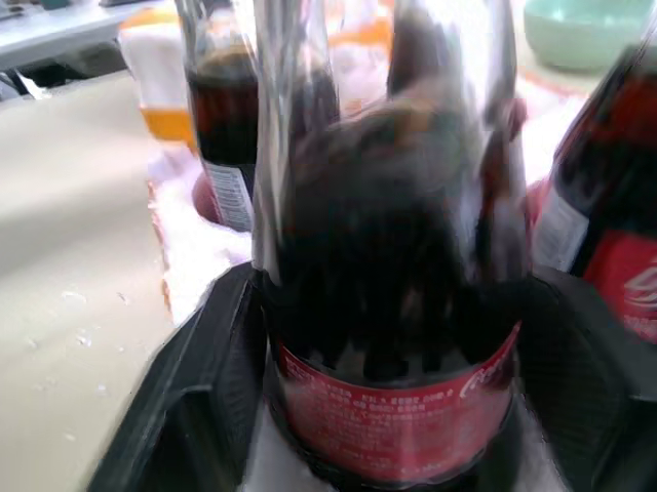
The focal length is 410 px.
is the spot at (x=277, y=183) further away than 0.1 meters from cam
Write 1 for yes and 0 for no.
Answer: 0
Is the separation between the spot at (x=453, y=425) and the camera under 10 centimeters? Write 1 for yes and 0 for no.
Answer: 1
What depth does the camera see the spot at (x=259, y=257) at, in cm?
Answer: Its depth is about 7.4 centimeters.
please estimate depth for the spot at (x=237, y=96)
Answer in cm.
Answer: The spot at (x=237, y=96) sits about 12.8 centimeters away.
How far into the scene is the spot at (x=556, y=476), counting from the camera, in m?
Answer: It's about 0.078 meters away.
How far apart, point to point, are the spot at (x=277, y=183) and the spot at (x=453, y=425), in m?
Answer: About 0.050 meters.
